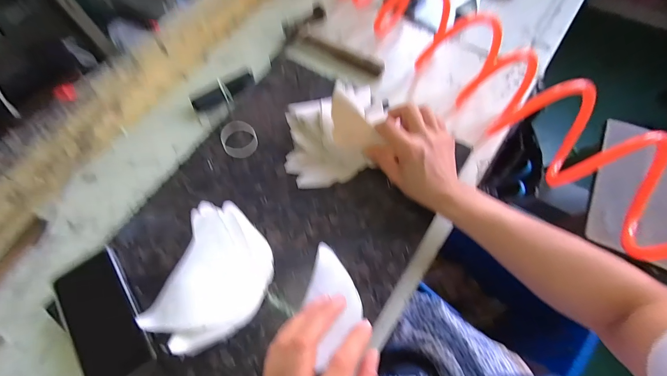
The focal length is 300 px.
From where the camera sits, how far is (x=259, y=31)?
579 millimetres

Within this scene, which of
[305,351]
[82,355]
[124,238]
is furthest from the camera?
[124,238]

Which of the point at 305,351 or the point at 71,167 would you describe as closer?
the point at 305,351

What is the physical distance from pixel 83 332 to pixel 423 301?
0.443 m

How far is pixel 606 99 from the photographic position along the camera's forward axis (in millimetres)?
1409

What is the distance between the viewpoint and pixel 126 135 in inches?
19.61

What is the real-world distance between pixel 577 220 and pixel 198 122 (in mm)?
1041

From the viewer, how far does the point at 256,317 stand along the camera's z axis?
362 mm

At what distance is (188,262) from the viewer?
1.147ft

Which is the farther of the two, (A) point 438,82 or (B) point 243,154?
(A) point 438,82

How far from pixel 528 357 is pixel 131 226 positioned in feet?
3.868

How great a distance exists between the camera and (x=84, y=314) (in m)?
0.366

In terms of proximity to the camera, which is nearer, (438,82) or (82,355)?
(82,355)

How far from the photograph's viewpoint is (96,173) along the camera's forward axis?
47.3 cm

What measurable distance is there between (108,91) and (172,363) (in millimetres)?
407

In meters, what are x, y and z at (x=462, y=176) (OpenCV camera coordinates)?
(0.189, -0.016, 0.440)

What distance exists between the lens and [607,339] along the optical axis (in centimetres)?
28.9

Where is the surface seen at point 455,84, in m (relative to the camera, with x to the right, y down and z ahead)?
(0.207, -0.176, 0.509)

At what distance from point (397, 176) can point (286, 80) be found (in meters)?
0.255

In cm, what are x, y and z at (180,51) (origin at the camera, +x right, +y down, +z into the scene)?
(-26.4, -23.7, 52.0)

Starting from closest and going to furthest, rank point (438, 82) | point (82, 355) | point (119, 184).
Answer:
point (82, 355) < point (119, 184) < point (438, 82)

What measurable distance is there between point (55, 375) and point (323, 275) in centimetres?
35.1

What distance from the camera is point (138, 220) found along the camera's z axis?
41.9 centimetres
